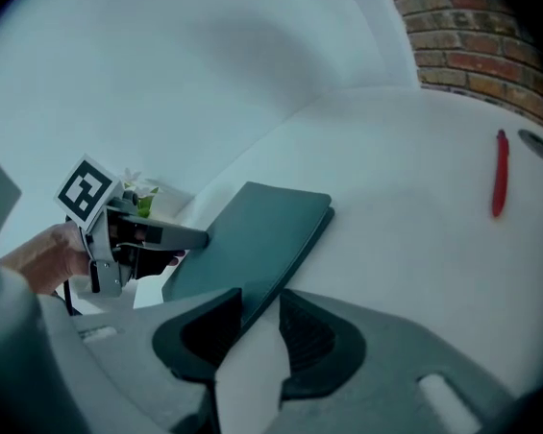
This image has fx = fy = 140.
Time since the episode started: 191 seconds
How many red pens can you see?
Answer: There is one red pen.
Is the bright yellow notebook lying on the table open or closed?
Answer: It's closed, but dark green-grey, not yellow.
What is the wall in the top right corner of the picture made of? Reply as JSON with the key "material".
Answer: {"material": "brick"}
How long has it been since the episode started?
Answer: 191 seconds
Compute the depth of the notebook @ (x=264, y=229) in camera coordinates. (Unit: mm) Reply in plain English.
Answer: 150mm, roughly.
